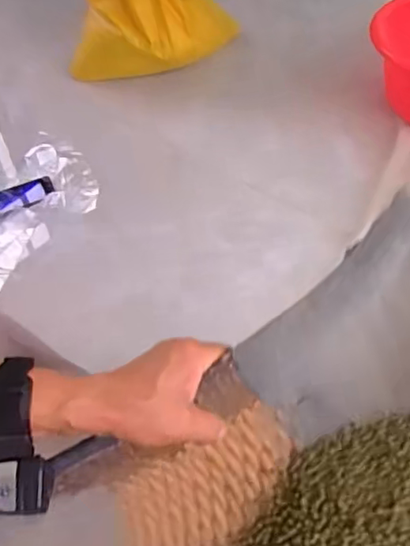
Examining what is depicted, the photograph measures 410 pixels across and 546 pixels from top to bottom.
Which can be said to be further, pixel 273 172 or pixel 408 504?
pixel 273 172

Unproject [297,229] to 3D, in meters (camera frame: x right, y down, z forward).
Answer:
(0.187, -0.091, 1.088)

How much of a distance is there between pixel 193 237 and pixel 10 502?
752 millimetres

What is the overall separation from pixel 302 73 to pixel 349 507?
5.261 ft

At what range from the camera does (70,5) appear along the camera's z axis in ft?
4.733

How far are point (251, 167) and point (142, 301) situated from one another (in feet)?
1.171

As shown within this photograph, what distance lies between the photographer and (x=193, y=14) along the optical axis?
4.339 feet

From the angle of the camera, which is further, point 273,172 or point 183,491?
point 273,172

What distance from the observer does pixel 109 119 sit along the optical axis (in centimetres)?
138.7

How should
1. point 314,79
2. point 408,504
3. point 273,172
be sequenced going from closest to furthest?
point 408,504 → point 273,172 → point 314,79

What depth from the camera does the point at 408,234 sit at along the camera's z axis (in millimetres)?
439

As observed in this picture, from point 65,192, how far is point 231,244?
365 millimetres

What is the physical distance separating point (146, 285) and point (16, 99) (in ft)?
3.677

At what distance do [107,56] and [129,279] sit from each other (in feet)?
2.162

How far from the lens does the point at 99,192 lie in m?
1.205

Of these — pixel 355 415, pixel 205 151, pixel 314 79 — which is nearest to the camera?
pixel 355 415

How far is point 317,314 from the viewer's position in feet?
1.457

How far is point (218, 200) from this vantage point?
1133 mm

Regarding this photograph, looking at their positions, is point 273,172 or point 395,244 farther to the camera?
point 273,172

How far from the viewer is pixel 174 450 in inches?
18.29

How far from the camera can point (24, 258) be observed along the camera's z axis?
3.590 feet

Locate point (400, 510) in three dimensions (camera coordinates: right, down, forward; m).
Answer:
(0.143, 0.169, 0.416)

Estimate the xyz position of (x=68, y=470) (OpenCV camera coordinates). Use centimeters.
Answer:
(-10.0, 14.3, 45.0)
